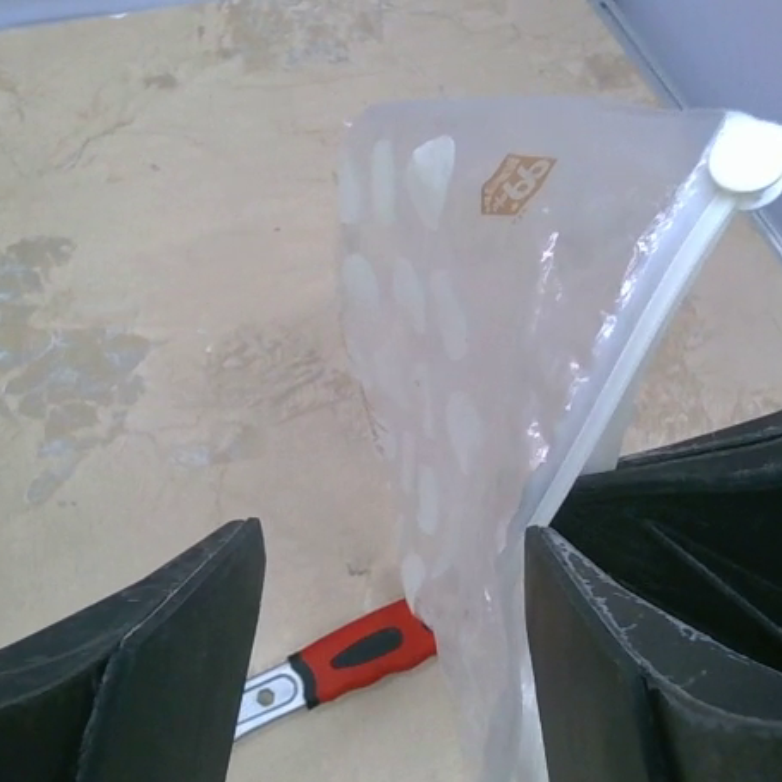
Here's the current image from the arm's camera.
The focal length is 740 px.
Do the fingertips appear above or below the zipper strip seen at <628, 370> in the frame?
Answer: below
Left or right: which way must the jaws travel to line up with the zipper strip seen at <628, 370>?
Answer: right
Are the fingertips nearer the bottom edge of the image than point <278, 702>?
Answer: no
